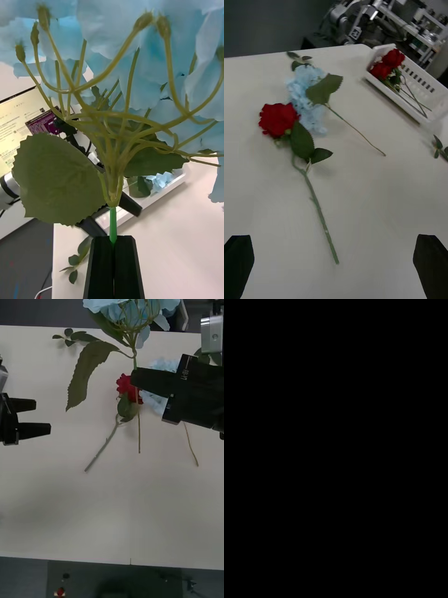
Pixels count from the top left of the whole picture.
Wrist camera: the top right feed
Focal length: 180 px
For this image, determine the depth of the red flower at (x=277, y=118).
The camera is 0.333 m from the red flower at (x=277, y=118).

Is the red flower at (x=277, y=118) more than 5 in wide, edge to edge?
Nope.

